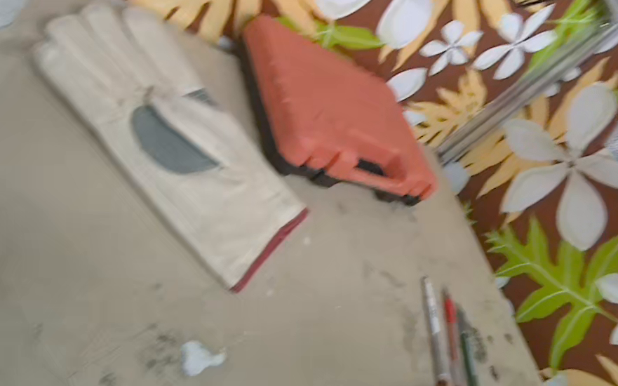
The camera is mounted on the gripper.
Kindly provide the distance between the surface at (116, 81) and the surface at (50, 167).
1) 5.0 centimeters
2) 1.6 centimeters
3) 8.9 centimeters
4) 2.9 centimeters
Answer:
3
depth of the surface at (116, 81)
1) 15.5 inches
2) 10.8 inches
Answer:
1
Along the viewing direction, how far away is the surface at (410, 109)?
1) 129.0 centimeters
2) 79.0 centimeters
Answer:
2
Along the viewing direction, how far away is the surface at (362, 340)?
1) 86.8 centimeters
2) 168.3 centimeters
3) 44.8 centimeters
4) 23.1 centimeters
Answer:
3
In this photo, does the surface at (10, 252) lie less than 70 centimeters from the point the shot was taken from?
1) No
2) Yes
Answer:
2
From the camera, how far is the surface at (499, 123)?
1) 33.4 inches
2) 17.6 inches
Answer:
1
